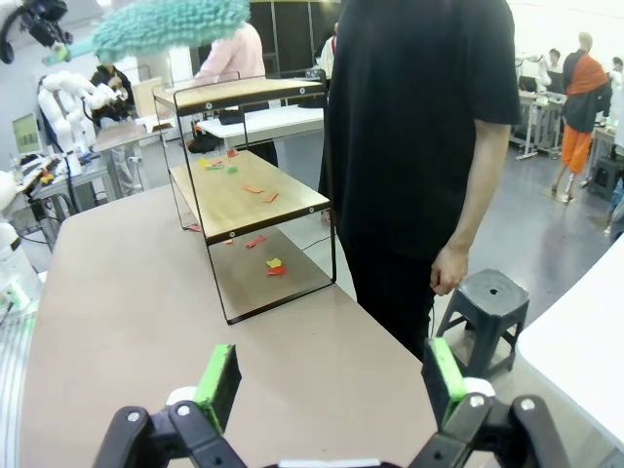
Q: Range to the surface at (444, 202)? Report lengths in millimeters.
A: 587 mm
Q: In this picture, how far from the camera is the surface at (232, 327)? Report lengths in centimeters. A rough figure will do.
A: 55 cm
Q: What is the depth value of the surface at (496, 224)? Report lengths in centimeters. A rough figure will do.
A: 238 cm
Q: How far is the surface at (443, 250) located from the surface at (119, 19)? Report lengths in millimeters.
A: 721 mm
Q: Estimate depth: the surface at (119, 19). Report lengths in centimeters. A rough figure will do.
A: 46 cm
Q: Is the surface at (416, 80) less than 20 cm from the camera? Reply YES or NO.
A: NO
